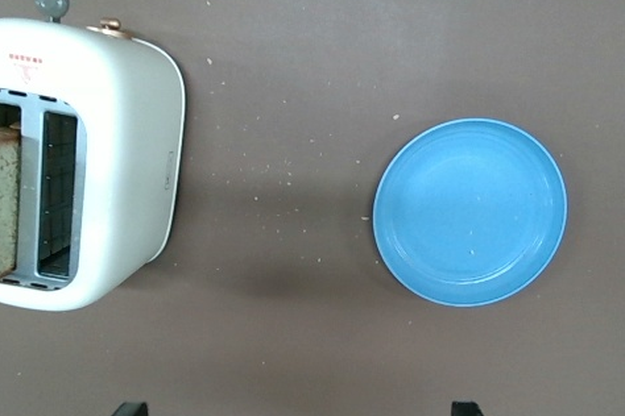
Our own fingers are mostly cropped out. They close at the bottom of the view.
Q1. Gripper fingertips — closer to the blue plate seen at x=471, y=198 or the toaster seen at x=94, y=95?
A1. the toaster

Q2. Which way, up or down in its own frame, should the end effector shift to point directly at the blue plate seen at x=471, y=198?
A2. up

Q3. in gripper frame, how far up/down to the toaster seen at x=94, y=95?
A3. 13.4 cm up

